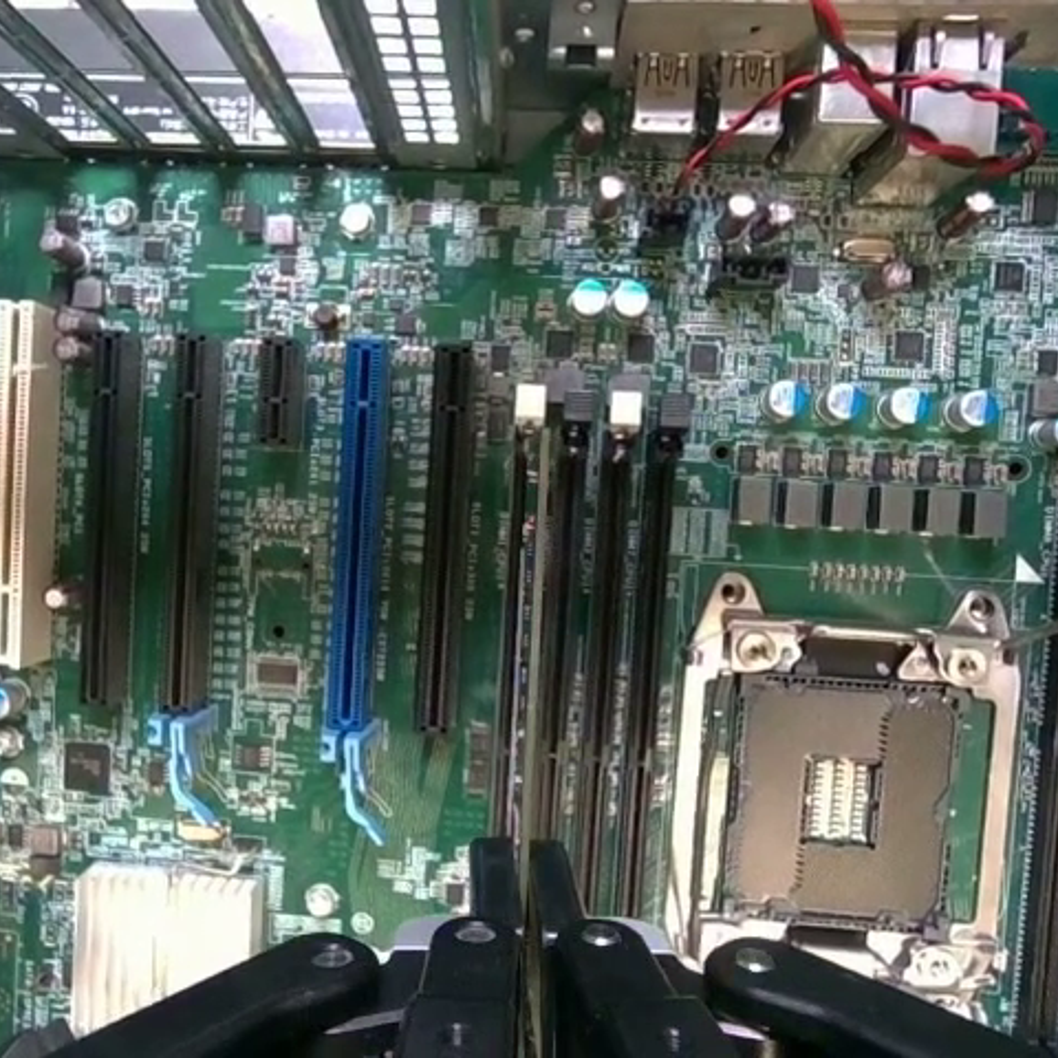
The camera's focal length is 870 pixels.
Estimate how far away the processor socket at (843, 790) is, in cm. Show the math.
Actual size ≈ 7.8 cm
Edge pixels: (672, 779), (1011, 802)
Apparent size = √((1011 - 672)² + (802 - 779)²) = 340 px
Distance = focal length × actual size / apparent size = 870 × 7.8 / 340 = 20.0 cm
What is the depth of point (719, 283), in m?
0.20
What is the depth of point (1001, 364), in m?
0.20
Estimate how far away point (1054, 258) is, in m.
0.20
